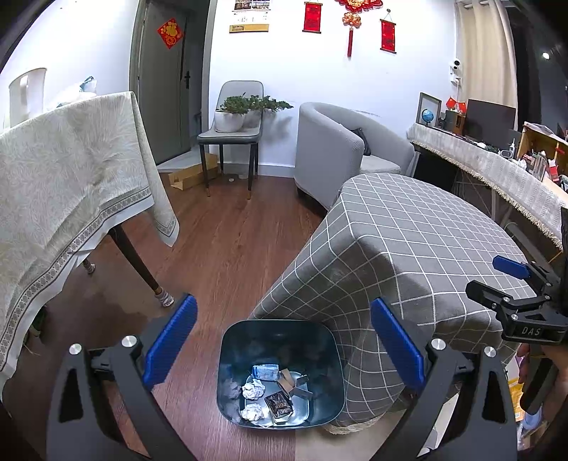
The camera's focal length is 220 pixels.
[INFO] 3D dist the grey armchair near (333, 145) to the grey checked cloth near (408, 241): 34.7 inches
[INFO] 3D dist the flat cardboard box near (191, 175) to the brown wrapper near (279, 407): 63.4 inches
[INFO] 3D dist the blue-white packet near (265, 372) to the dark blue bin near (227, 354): 7.9 inches
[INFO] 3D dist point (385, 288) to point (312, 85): 65.8 inches
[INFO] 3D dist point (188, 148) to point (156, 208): 95.6 inches
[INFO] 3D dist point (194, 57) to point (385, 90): 88.2 inches
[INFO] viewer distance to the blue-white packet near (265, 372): 20.5 inches
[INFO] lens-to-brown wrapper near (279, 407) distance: 17.6 inches
